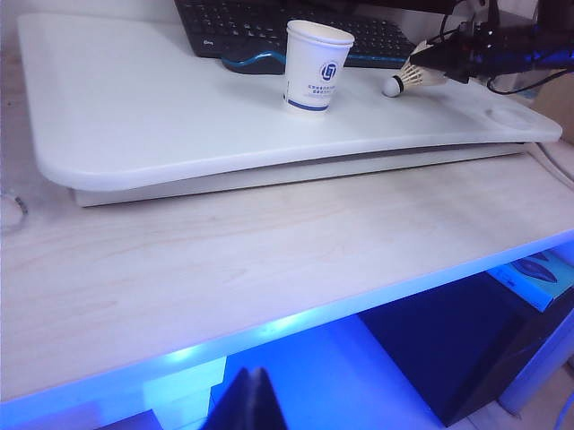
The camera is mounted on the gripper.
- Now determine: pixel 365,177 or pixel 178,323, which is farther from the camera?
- Pixel 365,177.
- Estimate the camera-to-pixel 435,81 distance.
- Approx. 60.7 cm.
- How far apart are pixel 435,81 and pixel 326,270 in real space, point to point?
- Approx. 39.5 cm.
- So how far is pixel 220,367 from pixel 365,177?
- Approx. 32.3 cm.
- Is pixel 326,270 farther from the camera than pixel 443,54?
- No.
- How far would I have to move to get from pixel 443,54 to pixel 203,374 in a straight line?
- Approx. 54.6 cm.
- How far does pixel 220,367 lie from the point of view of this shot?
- Approx. 55.9 cm.
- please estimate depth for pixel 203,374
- Approx. 54.7 cm.
